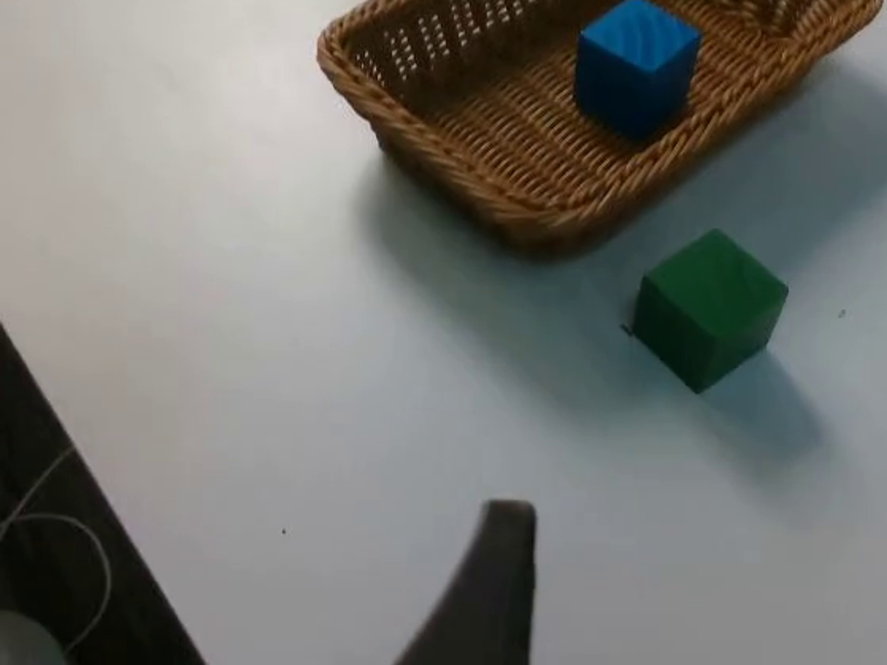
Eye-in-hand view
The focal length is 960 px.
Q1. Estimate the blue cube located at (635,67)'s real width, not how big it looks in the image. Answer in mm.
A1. 74

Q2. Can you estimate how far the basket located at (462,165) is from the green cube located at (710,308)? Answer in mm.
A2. 136

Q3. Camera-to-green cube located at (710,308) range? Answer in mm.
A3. 443

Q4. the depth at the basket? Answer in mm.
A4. 468

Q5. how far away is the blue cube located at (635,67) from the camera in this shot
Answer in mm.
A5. 518

